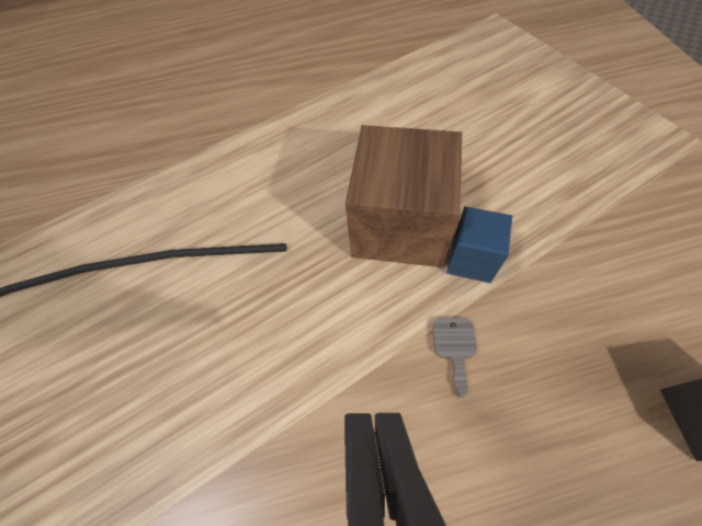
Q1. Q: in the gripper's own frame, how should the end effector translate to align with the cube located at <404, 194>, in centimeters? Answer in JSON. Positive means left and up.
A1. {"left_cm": -2.4, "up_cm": 7.9}

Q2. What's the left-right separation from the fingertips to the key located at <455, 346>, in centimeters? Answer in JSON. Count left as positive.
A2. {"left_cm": -5.7}

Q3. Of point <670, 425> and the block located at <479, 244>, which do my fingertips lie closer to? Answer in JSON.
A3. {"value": "block located at <479, 244>"}

